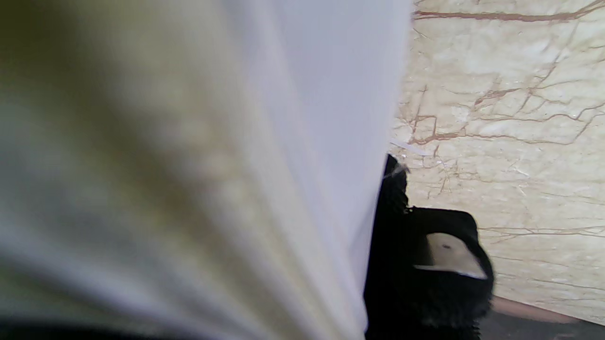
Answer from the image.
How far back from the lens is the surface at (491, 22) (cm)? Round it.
12 centimetres
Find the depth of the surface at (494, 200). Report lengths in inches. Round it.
9 inches
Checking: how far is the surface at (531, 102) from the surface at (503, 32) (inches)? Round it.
2 inches
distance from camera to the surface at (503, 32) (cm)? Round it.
12 centimetres
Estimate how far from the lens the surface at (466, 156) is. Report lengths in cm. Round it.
19 centimetres
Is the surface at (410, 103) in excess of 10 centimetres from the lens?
yes
